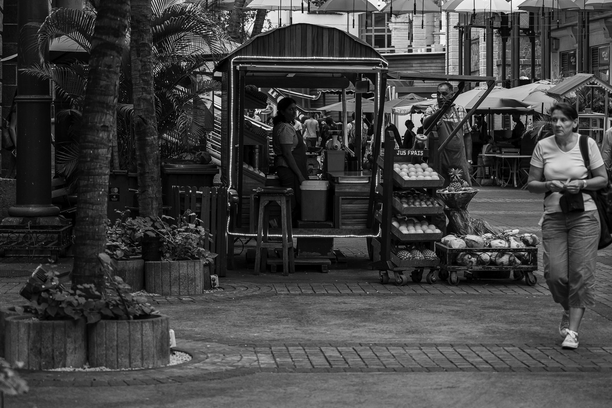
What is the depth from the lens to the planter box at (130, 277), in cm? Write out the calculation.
Opposite edges: (133, 259), (133, 292)
Actual size across the view ≈ 31.4 cm
Apparent size = 292 - 259 = 33 px
Focal length ≈ 1160 px
Distance = focal length · actual size / apparent size = 1160 · 31.4 / 33 = 1103.8 cm
